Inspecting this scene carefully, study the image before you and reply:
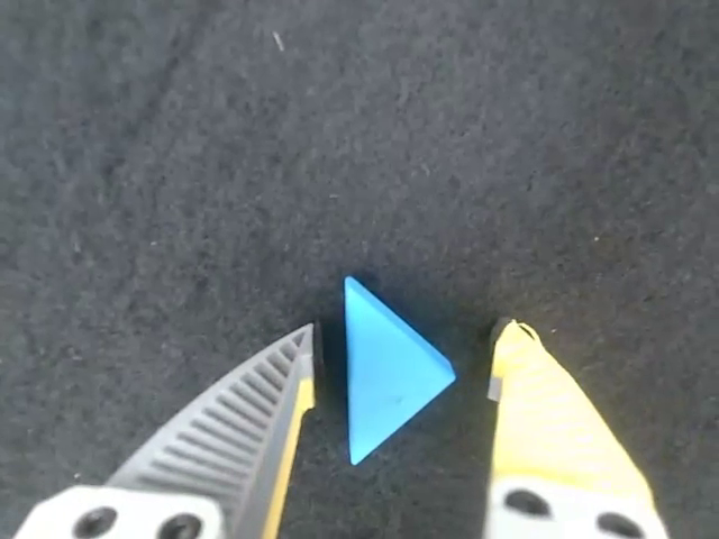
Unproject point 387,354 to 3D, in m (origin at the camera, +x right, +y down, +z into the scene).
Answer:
(0.008, 0.019, 0.109)

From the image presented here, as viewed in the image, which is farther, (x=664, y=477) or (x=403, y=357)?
(x=664, y=477)

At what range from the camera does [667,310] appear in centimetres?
11.4

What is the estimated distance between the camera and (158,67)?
0.303 feet

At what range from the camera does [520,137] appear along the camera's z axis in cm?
10.0

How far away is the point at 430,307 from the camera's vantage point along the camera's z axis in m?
0.111

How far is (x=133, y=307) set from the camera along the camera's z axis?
10.8 cm

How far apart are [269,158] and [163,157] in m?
0.020

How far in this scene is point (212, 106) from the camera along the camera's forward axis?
0.095m

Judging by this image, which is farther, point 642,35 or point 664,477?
point 664,477

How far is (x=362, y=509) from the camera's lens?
130 millimetres

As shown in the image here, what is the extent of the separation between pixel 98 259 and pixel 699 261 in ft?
0.415

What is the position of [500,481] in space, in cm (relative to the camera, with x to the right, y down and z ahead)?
(2.3, 3.2, 7.7)

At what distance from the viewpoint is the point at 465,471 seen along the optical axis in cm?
12.7

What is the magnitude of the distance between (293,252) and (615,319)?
73 mm

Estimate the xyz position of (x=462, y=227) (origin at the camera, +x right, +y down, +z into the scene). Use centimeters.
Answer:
(2.4, -0.7, 10.5)

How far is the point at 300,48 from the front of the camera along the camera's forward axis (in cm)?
9.2

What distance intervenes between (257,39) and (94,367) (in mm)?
77

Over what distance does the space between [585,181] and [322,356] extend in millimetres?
66
